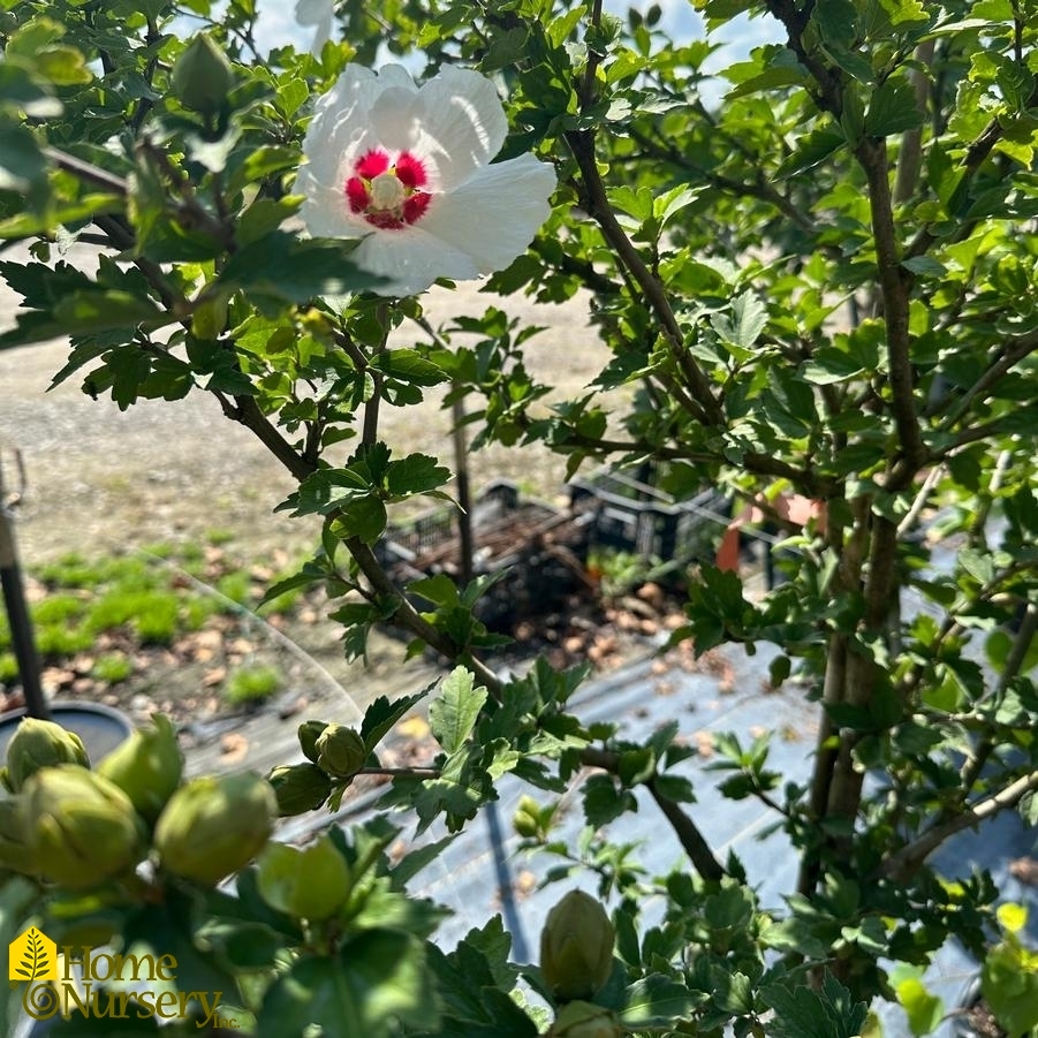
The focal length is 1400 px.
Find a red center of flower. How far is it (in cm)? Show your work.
Pixel: (388, 189)
Endpoints: (351, 176), (427, 204)
Apparent size = √((427 - 351)² + (204 - 176)²) = 81 px
Real size ≈ 3.2 cm
Depth = focal length × real size / apparent size = 1400 × 3.2 / 81 = 55.3 cm
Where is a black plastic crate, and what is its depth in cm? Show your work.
Pixel: (499, 547)
Endpoints: (377, 545), (582, 559)
Apparent size = √((582 - 377)² + (559 - 545)²) = 205 px
Real size ≈ 36.1 cm
Depth = focal length × real size / apparent size = 1400 × 36.1 / 205 = 246.5 cm
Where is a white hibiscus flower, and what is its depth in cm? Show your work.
Pixel: (421, 177)
Endpoints: (312, 120), (531, 237)
Apparent size = √((531 - 312)² + (237 - 120)²) = 248 px
Real size ≈ 10.1 cm
Depth = focal length × real size / apparent size = 1400 × 10.1 / 248 = 57.0 cm
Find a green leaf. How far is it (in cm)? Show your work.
Pixel: (296, 269)
Endpoints: (224, 267), (383, 279)
Apparent size = √((383 - 224)² + (279 - 267)²) = 159 px
Real size ≈ 5.1 cm
Depth = focal length × real size / apparent size = 1400 × 5.1 / 159 = 44.9 cm
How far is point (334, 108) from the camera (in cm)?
54.3
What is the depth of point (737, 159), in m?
0.991
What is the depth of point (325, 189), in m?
0.527
